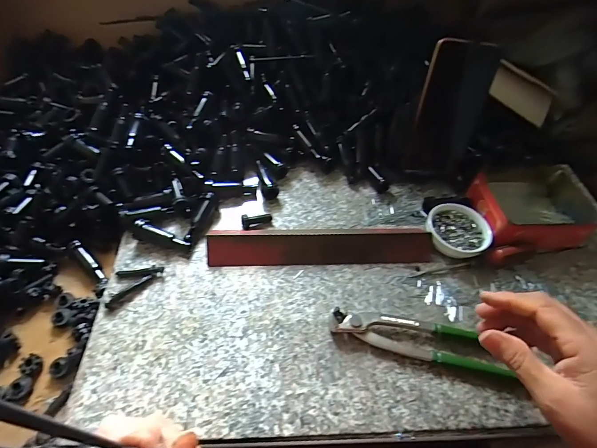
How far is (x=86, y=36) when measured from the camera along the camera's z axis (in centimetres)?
59.9

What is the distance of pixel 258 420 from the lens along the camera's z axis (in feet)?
0.969

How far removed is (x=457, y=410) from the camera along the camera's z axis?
0.311 meters

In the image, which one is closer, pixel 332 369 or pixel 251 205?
pixel 332 369

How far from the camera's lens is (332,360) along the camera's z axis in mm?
331

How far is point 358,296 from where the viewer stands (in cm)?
37.5

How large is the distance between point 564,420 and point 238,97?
49.1cm

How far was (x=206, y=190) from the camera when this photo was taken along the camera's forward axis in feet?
1.431

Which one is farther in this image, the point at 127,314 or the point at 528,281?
the point at 528,281

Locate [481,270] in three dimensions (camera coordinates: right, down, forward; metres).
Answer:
(0.216, 0.055, 0.402)

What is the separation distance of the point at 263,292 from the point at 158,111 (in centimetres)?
31.1

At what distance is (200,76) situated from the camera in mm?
486

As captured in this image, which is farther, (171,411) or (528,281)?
(528,281)

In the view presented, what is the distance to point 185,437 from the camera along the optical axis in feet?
0.604

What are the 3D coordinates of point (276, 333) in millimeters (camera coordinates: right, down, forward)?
(-23, 110, 344)

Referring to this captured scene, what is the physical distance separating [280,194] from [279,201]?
1.6 centimetres

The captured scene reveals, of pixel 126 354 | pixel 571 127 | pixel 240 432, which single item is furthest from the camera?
pixel 571 127

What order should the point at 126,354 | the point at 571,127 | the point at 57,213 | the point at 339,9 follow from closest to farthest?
the point at 126,354 → the point at 57,213 → the point at 339,9 → the point at 571,127

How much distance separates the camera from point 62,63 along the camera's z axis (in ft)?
1.972

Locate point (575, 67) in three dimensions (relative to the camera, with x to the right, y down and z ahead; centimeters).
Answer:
(48.0, -27.1, 59.1)

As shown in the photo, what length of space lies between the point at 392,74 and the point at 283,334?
15.36 inches

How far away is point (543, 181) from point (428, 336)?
0.990 ft

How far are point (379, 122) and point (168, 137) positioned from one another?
11.83 inches
